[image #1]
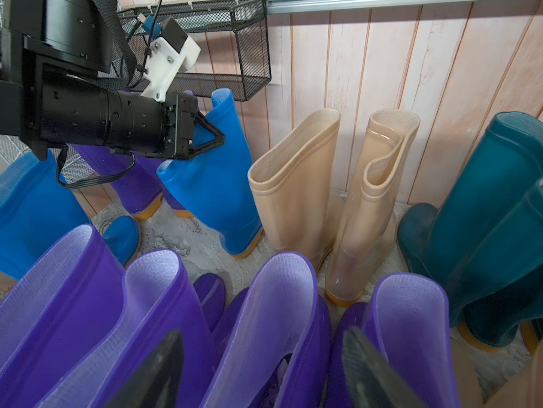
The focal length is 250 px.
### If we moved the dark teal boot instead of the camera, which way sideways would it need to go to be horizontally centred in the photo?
left

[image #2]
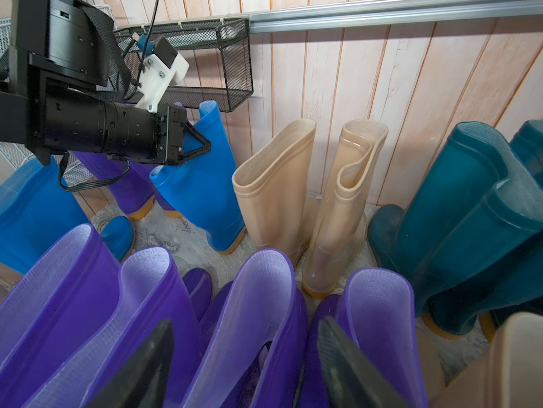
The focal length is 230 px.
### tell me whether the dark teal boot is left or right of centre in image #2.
right

